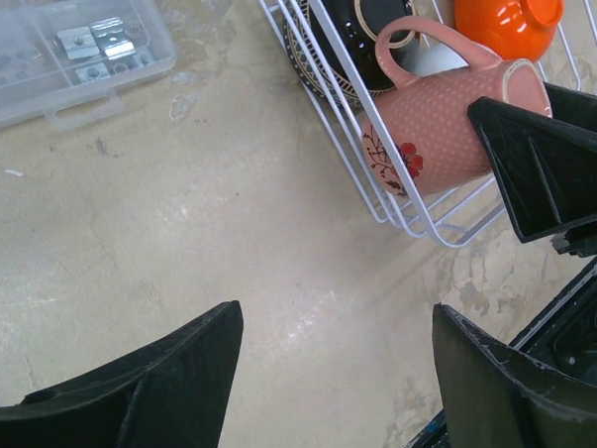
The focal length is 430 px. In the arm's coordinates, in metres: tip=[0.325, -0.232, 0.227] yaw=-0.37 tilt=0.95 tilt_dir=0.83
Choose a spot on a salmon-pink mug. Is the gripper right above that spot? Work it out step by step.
Salmon-pink mug: pixel (423, 109)
Spot straight below the gripper: (223, 275)
Gap right in the picture ≈ 0.095 m
Gap up in the picture ≈ 0.107 m
Picture right, in the arm's axes = (cos(yaw), sin(yaw)) = (cos(-0.37), sin(-0.37)) = (0.932, -0.362)
Picture up, in the arm's axes = (-sin(yaw), cos(yaw)) = (0.362, 0.932)
Move = gap right × picture right + gap up × picture up = 0.095 × (0.932, -0.362) + 0.107 × (0.362, 0.932) = (0.127, 0.065) m
Goal = tip + move = (0.325, -0.232) + (0.127, 0.065) = (0.452, -0.167) m
Distance to move = √(0.127² + 0.065²) = 0.143 m
Lined up (within 0.02 m)? 0.143 ≥ 0.02, so no
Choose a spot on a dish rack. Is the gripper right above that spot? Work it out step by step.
Dish rack: pixel (448, 217)
Spot straight below the gripper: (223, 275)
Gap right in the picture ≈ 0.227 m
Gap up in the picture ≈ 0.055 m
Picture right, in the arm's axes = (cos(yaw), sin(yaw)) = (cos(-0.37), sin(-0.37)) = (0.932, -0.362)
Picture up, in the arm's axes = (-sin(yaw), cos(yaw)) = (0.362, 0.932)
Move = gap right × picture right + gap up × picture up = 0.227 × (0.932, -0.362) + 0.055 × (0.362, 0.932) = (0.231, -0.031) m
Goal = tip + move = (0.325, -0.232) + (0.231, -0.031) = (0.556, -0.263) m
Distance to move = √(0.231² + (-0.031)²) = 0.233 m
Lined up (within 0.02 m)? 0.233 ≥ 0.02, so no
